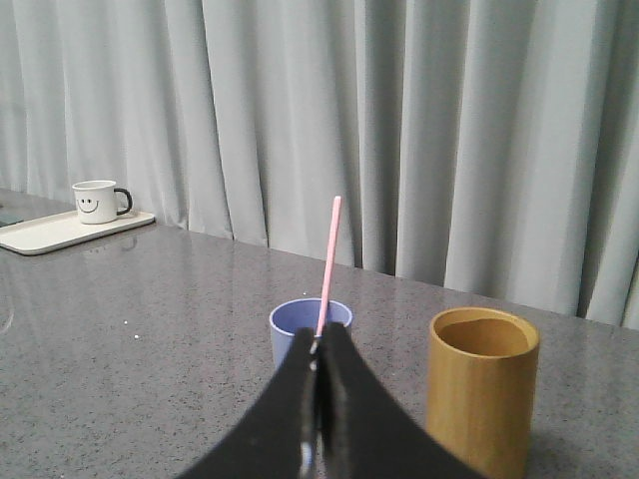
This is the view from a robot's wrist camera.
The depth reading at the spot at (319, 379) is 91 mm.
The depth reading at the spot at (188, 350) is 606 mm.
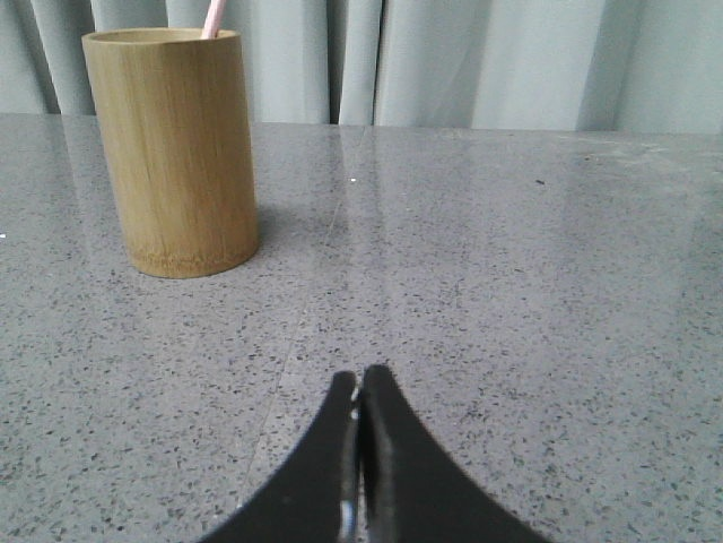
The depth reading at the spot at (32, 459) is 203 mm.
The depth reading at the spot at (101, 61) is 271 mm.
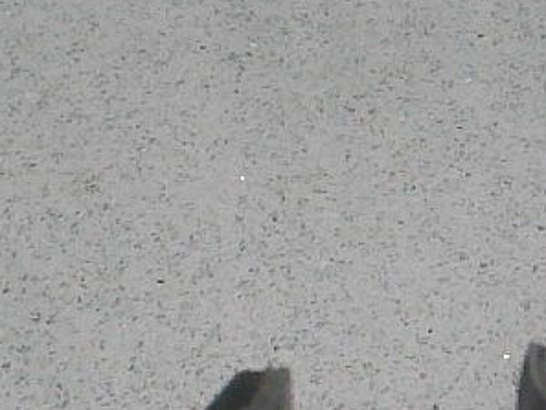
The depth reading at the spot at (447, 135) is 415 mm.
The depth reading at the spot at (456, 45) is 447 mm.
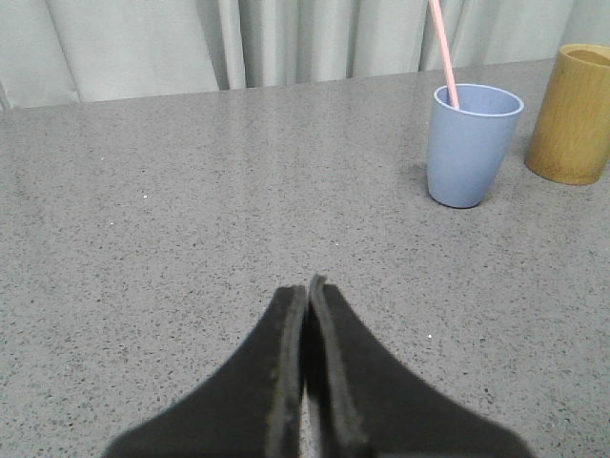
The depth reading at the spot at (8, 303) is 351 mm.
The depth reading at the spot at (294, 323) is 98 mm.
